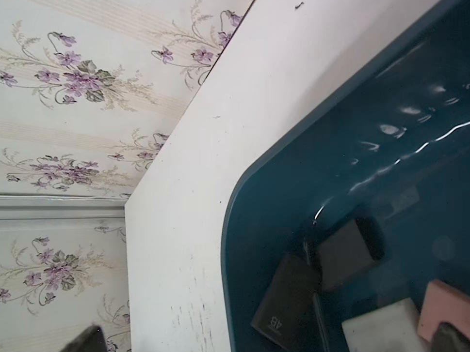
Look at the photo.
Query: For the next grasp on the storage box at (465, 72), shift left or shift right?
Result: right
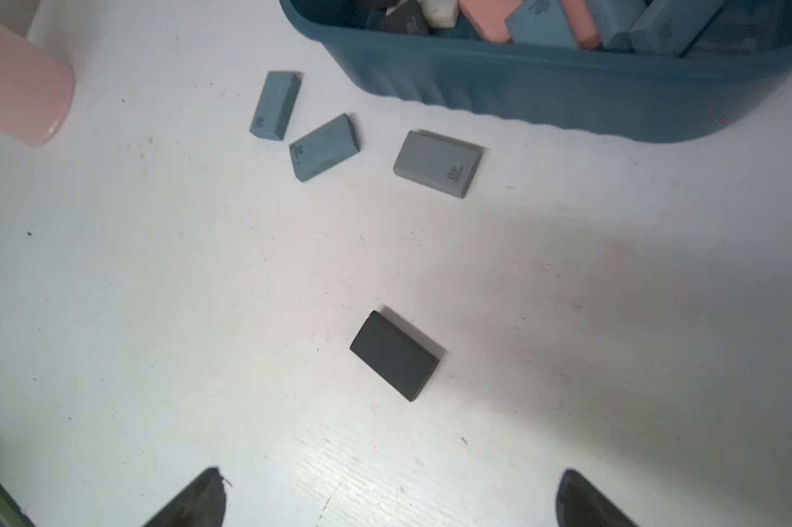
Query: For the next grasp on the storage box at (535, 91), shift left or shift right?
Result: right
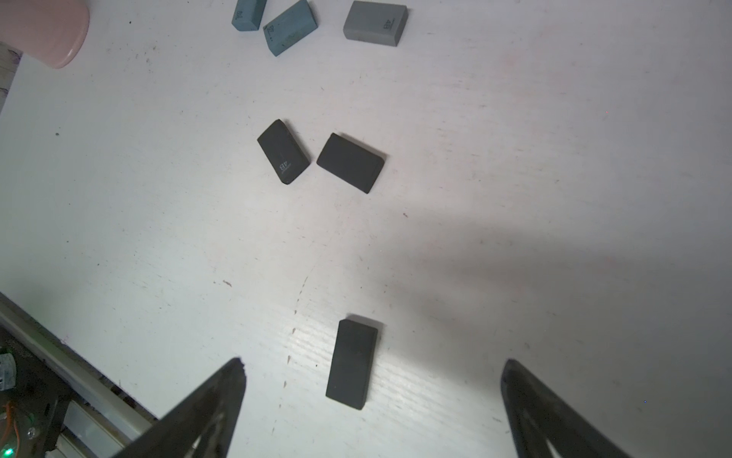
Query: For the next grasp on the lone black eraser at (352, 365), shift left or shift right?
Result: left
